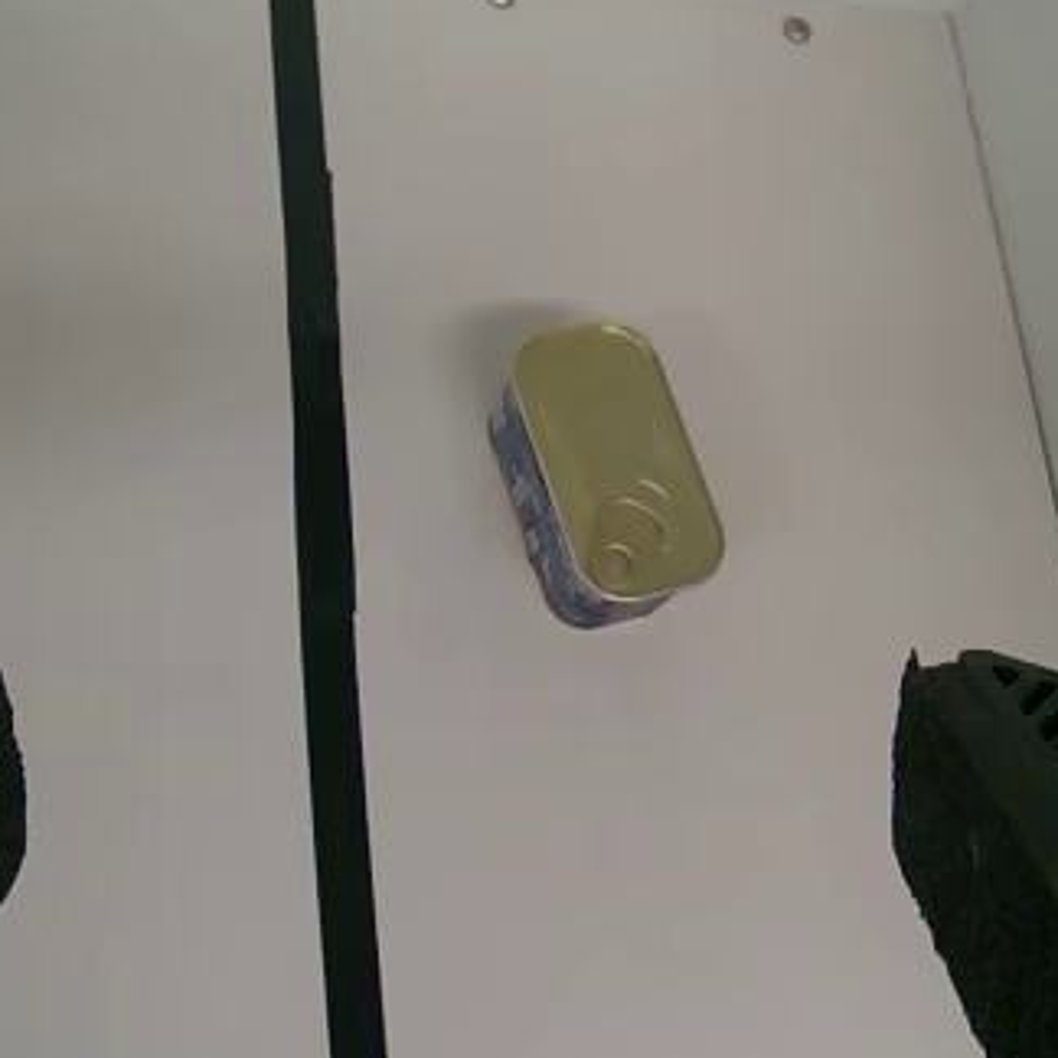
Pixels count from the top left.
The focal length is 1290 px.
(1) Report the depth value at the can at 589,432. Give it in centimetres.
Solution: 44.1 cm.
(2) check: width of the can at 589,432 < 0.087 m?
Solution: Yes.
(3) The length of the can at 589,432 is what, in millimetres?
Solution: 104 mm.
